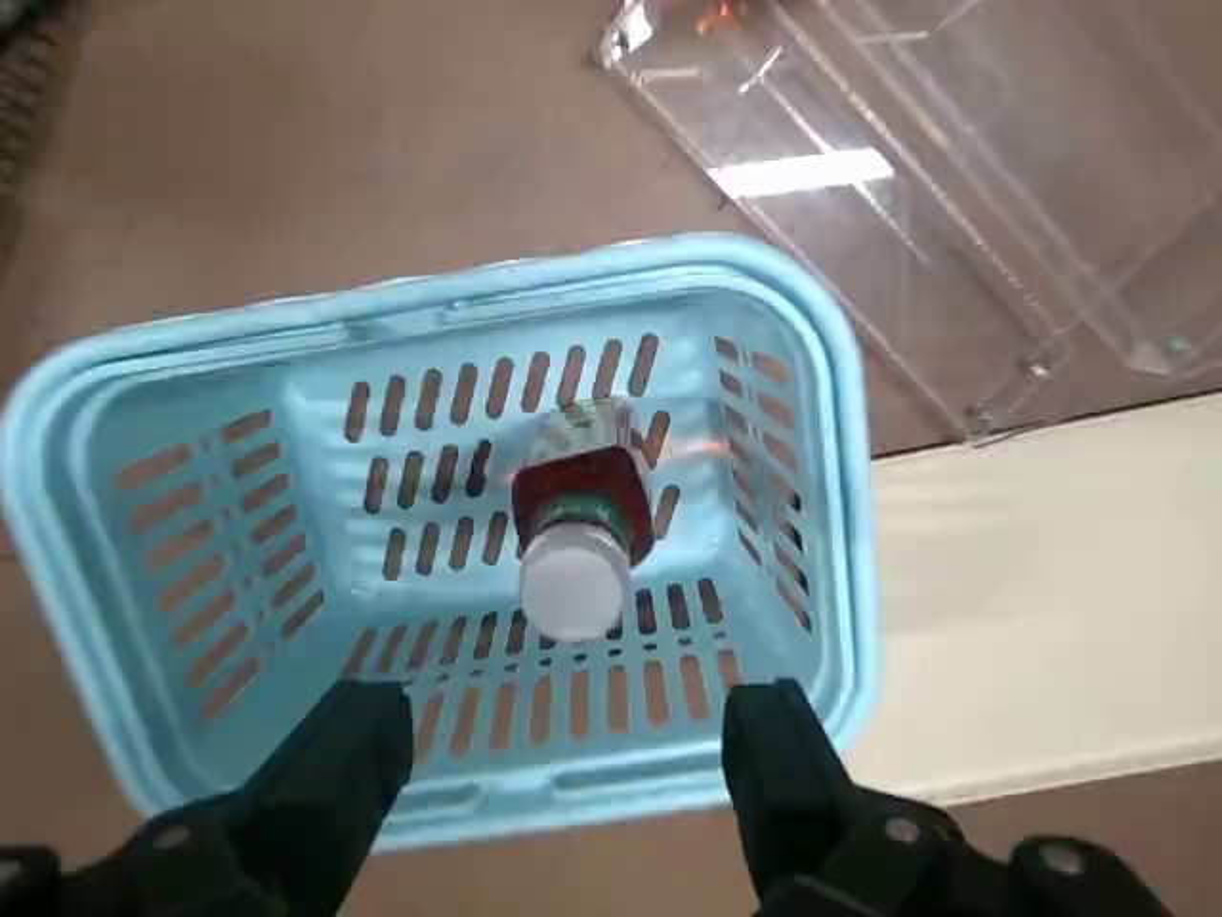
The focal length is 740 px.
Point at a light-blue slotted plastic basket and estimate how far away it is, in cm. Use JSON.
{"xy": [294, 413], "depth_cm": 44.0}
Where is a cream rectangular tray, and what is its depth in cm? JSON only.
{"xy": [1051, 593], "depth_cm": 48.5}
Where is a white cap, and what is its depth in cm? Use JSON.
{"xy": [575, 585], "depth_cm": 25.8}
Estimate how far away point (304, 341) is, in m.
0.264
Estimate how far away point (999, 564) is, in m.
0.479
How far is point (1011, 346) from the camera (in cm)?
44.0
